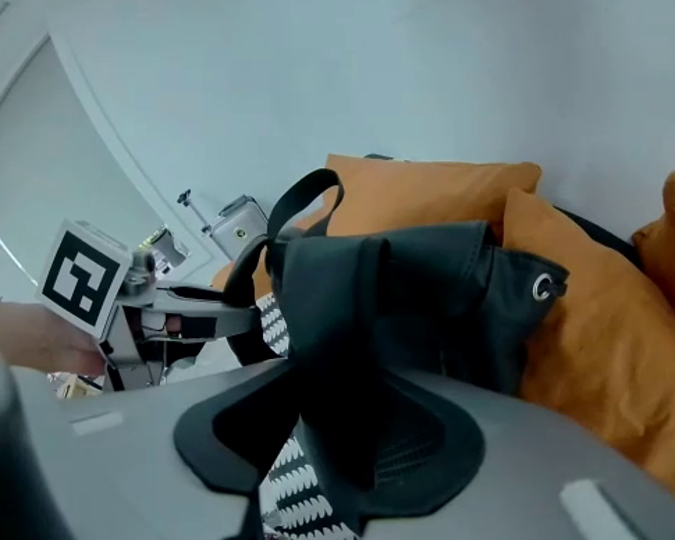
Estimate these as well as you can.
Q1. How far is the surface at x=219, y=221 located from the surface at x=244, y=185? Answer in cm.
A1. about 32.6 centimetres

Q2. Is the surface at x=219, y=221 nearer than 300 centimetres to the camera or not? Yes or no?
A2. yes

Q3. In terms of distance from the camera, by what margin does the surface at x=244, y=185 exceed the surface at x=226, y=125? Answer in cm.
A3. about 26.3 centimetres

